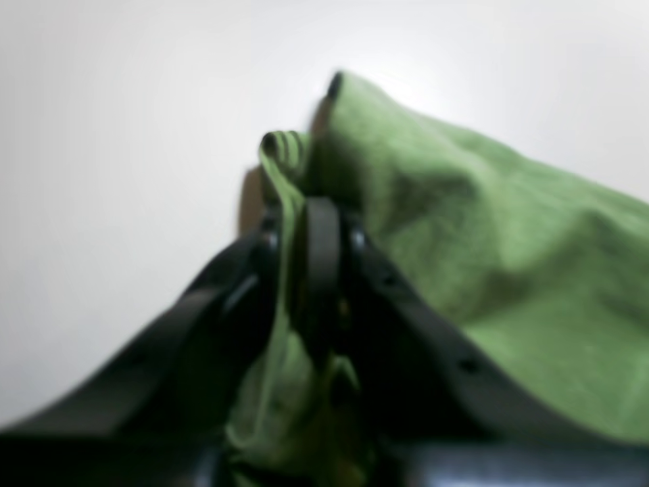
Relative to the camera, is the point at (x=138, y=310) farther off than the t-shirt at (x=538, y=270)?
no
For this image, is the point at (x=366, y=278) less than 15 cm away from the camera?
yes
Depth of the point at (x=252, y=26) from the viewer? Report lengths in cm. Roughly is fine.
approx. 15 cm
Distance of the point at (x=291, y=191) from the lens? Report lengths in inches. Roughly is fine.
approx. 5 in
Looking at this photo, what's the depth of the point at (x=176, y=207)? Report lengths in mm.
approx. 127 mm
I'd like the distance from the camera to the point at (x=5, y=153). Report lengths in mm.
approx. 120 mm
